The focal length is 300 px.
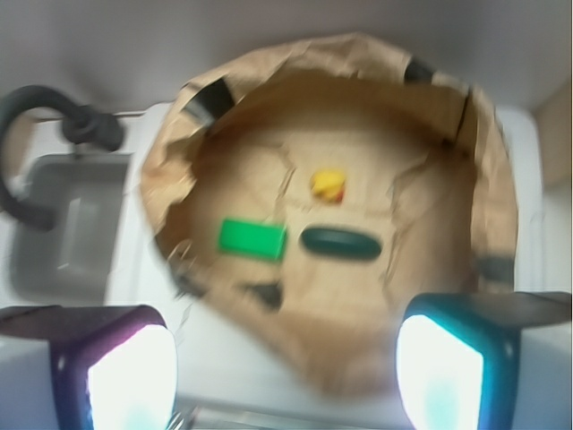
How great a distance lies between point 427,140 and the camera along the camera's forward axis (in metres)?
0.278

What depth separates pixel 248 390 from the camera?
268 millimetres

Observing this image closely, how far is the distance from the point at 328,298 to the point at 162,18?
28.9 cm

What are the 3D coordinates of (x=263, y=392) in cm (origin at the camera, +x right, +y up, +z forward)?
(-0.8, -15.9, 26.6)

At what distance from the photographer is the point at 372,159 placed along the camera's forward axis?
11.39 inches

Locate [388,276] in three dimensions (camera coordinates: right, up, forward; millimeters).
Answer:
(106, -52, 267)

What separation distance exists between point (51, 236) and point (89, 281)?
0.079 m

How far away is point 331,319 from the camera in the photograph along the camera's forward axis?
26.6cm

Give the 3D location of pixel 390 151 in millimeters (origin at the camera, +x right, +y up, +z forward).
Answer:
(117, 66, 287)

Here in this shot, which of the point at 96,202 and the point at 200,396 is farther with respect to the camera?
the point at 96,202

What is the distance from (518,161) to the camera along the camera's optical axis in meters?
0.266

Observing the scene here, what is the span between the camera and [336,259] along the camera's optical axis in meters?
0.276

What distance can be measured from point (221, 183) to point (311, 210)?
9.7cm

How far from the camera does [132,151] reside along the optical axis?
336 millimetres

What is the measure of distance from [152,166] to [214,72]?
3.41 inches

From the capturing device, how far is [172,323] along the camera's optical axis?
28.8 cm

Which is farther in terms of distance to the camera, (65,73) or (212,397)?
(65,73)

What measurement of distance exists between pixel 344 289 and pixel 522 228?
0.175 meters

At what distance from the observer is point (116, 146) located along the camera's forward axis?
34.1 cm

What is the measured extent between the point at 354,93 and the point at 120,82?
0.261 m
